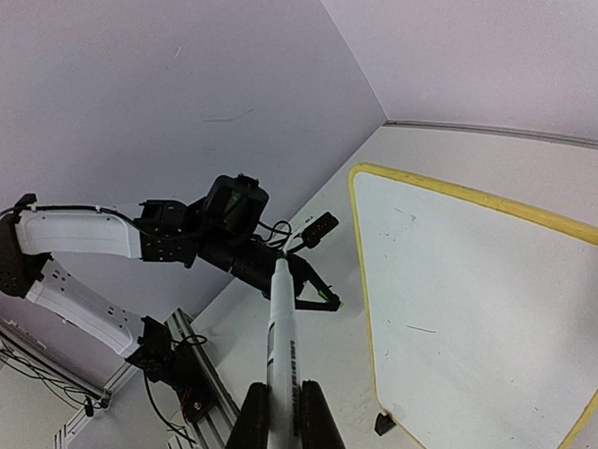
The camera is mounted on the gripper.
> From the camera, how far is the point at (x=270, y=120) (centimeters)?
74.5 cm
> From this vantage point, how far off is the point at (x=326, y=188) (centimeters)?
82.0 cm
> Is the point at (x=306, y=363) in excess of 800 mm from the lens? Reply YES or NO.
NO
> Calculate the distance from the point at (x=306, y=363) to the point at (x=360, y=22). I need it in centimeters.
73.9 cm
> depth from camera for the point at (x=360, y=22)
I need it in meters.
0.700 m
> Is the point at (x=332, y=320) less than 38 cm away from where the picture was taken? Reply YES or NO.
NO
